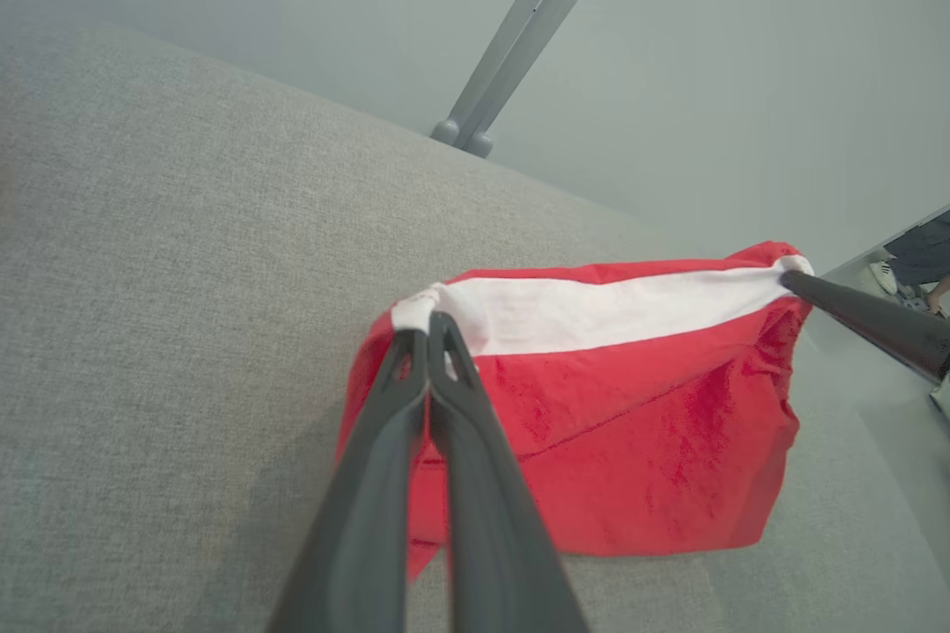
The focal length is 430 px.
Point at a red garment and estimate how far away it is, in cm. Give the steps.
Position in the image: (634, 352)
Endpoints: (566, 269), (593, 554)
Span in pixels = √((593 − 566)² + (554 − 269)²) = 286 px
Actual span ≈ 14.9 cm
Distance = focal length × actual span ÷ span in pixels = 430 × 14.9 ÷ 286 = 22.4 cm
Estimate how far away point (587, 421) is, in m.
0.19
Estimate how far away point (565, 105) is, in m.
0.67
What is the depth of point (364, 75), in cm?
60.7
